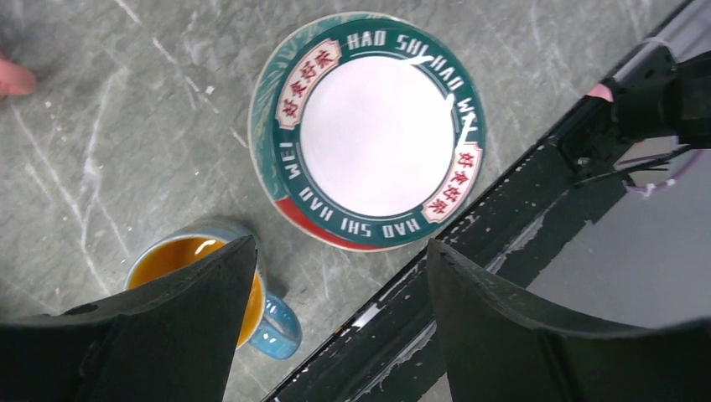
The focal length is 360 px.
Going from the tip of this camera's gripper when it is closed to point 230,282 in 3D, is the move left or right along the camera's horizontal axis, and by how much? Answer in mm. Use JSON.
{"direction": "left", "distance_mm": 35}

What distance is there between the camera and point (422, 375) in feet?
1.28

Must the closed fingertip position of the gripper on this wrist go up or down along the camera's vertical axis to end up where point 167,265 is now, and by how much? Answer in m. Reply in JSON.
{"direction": "down", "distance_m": 0.024}

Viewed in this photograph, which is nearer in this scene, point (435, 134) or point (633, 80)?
point (435, 134)

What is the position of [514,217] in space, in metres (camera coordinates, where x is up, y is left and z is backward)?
(-0.016, -0.183, -0.412)

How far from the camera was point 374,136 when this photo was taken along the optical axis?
13.29 inches

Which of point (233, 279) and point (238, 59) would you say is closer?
point (233, 279)

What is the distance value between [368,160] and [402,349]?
0.21 metres

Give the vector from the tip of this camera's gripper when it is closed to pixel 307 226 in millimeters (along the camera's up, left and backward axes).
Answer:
(-3, 35, -168)

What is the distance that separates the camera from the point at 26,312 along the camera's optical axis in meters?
0.30

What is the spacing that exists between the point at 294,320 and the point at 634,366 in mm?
280

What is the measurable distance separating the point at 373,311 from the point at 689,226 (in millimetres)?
449

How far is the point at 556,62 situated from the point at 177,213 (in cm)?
44.1

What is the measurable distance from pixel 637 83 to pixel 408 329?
396 millimetres

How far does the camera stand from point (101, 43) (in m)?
0.30

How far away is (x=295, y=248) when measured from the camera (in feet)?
1.16

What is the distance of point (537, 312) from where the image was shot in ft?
0.24

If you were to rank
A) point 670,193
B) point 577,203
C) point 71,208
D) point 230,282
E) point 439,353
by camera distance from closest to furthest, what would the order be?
point 230,282 → point 71,208 → point 439,353 → point 577,203 → point 670,193

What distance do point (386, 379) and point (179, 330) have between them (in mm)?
343

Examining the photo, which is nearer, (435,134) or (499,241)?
(435,134)

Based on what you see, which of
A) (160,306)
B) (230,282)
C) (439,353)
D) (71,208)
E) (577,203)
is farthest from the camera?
(577,203)

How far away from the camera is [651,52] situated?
0.44 meters

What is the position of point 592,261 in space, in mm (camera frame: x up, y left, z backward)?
(-72, -293, -442)

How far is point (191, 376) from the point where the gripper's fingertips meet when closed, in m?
0.07

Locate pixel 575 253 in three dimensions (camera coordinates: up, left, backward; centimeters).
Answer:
(-6.1, -26.8, -43.5)

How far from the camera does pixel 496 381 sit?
0.249ft

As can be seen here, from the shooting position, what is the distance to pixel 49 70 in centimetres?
29.6
